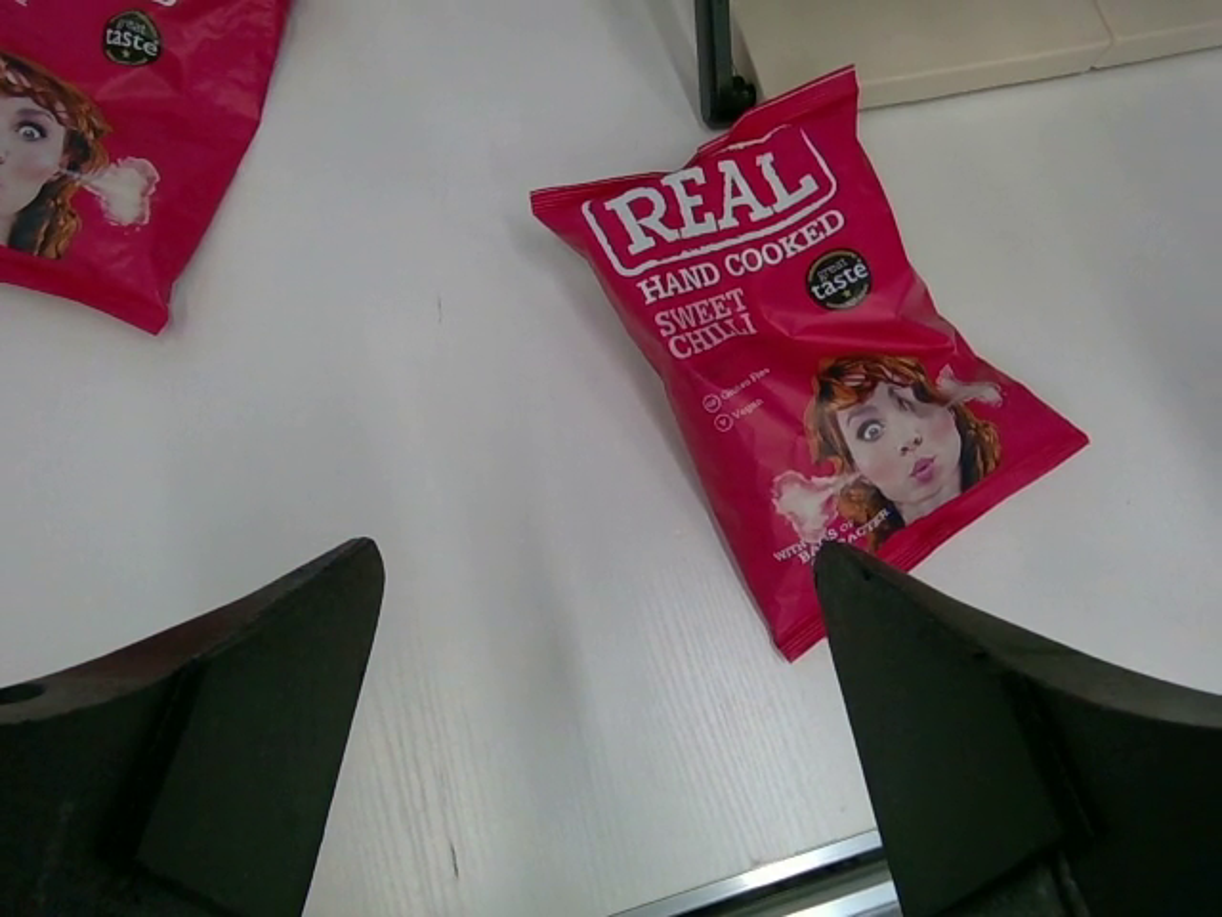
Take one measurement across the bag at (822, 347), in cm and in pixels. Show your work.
Real span ≈ 23.6 cm
Opposite edges: (708, 143), (934, 546)
Apparent span = sqrt((934 - 708)^2 + (546 - 143)^2) = 462 px
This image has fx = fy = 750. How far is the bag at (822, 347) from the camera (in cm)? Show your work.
Distance from the camera = focal length * real span / apparent span = 750 * 23.6 / 462 = 38.3 cm
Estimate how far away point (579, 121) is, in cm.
44.2
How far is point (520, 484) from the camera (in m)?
0.386
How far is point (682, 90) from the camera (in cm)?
45.3
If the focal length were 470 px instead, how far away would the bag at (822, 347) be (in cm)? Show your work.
Distance from the camera = focal length * real span / apparent span = 470 * 23.6 / 462 = 24.0 cm
